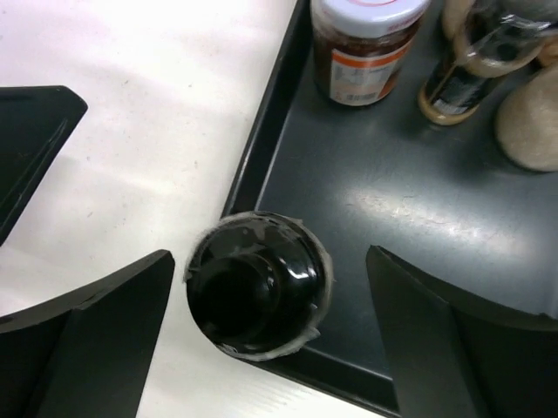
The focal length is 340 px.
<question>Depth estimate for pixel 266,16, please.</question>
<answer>I'd say 27 cm.</answer>
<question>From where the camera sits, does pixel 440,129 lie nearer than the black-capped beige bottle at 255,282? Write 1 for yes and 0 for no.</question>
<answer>0</answer>
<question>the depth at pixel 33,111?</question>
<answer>It's about 13 cm away.</answer>
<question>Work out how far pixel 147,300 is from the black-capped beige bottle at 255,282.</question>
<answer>Around 4 cm, point to point.</answer>
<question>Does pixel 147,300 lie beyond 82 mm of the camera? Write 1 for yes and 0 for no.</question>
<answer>1</answer>
